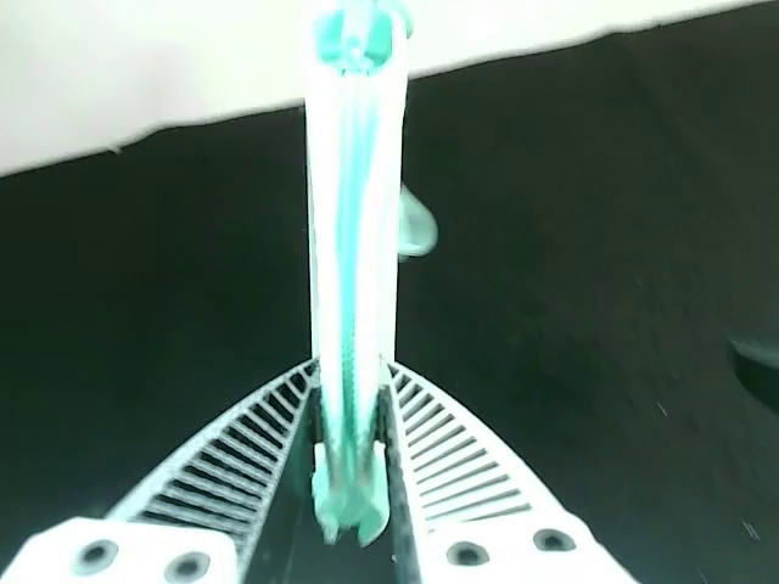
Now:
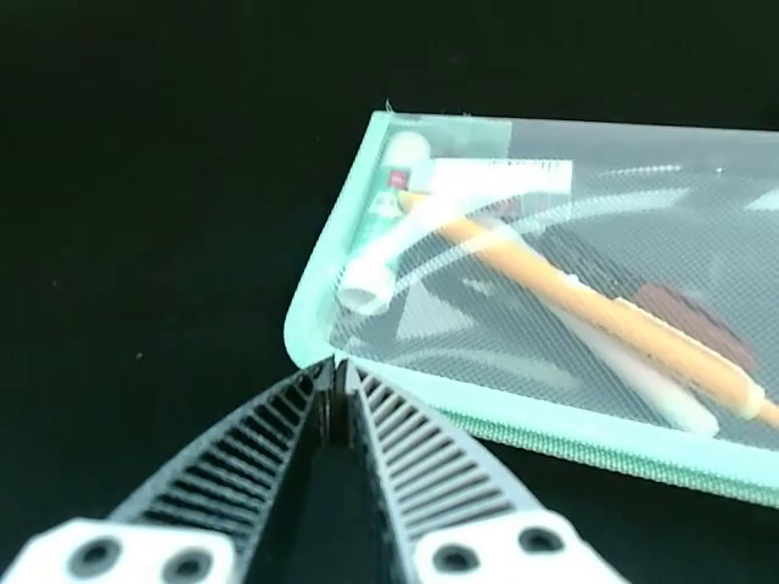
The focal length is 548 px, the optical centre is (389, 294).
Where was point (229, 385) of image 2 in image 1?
hidden
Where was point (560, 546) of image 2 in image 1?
on the gripper
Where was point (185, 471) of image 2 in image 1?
on the gripper
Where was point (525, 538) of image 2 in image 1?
on the gripper
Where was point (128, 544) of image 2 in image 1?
on the gripper
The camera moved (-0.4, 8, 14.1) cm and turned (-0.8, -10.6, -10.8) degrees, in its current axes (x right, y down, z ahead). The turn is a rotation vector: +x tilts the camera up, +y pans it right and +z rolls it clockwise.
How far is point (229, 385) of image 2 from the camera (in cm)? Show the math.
Match in image 1: hidden, so can't triangulate
Depth by eye ≈ 21.0 cm
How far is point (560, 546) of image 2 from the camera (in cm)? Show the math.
Match in image 1: it moves with the camera, so can't triangulate
Depth by eye ≈ 7.7 cm
